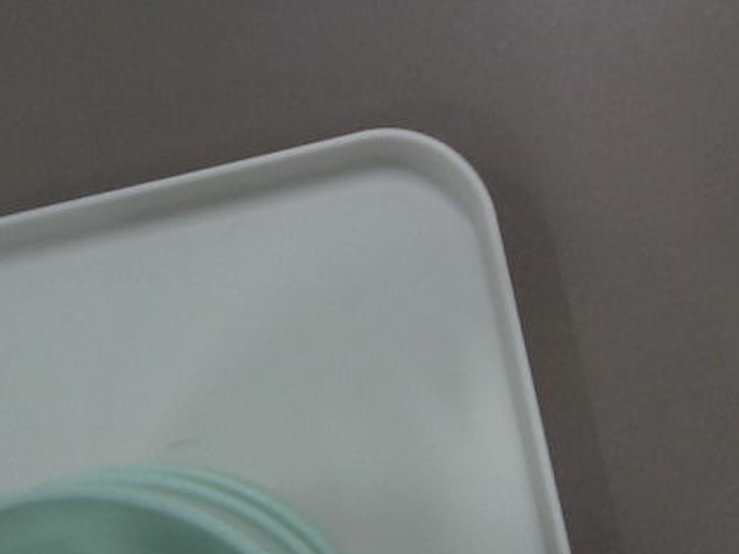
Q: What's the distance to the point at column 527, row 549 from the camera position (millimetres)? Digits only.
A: 248
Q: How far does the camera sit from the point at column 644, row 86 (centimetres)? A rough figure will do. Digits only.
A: 25
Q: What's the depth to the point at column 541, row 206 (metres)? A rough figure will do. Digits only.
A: 0.25
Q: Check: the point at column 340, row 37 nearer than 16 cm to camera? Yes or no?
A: no
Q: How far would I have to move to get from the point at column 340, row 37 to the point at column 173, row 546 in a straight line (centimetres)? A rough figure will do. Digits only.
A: 16
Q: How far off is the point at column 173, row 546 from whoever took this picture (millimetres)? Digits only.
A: 217
